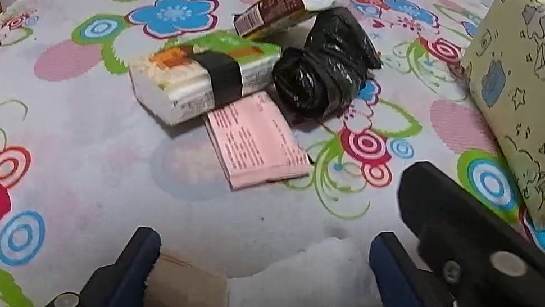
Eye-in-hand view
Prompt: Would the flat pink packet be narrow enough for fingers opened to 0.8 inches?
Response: no

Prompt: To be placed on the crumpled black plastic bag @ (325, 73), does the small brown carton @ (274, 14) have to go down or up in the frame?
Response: down

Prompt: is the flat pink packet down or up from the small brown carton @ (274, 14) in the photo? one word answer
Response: down

